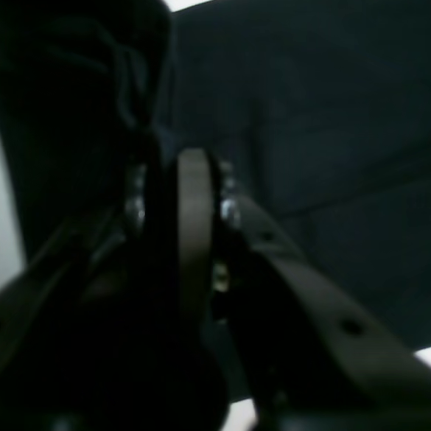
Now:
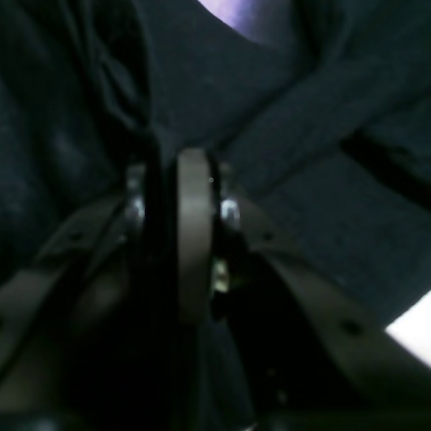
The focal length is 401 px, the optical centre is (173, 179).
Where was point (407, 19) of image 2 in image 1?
out of view
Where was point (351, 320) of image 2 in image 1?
on the gripper
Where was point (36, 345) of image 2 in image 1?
on the gripper
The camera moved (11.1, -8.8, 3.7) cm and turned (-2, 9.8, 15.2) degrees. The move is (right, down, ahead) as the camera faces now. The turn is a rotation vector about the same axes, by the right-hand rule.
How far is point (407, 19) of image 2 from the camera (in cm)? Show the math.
Match in image 1: out of view, so can't triangulate
Estimated depth ~ 15.1 cm
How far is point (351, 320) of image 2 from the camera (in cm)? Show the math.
Match in image 1: it moves with the camera, so can't triangulate
Estimated depth ~ 6.2 cm
